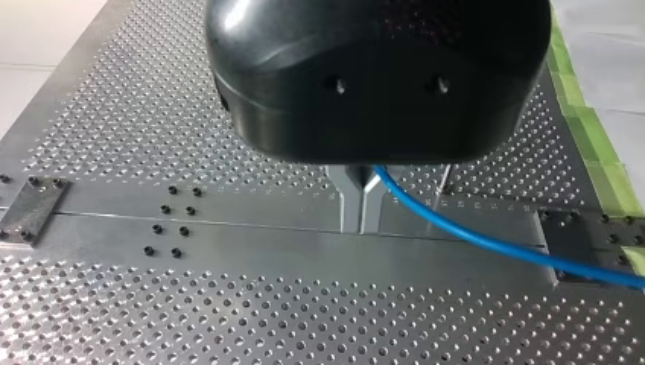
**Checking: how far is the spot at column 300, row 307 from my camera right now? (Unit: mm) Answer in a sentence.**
The range from the camera to the spot at column 300, row 307 is 475 millimeters.

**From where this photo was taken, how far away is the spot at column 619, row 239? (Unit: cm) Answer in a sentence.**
The spot at column 619, row 239 lies at roughly 54.3 centimeters from the camera.

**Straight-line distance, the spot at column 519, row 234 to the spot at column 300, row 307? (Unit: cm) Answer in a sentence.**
The vector from the spot at column 519, row 234 to the spot at column 300, row 307 has a length of 27.1 centimeters.

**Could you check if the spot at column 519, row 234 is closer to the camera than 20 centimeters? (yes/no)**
no

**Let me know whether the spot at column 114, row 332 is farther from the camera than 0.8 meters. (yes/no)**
no

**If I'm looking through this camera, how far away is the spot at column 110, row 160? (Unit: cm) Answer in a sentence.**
From where the picture was taken, the spot at column 110, row 160 is about 60.7 centimeters away.

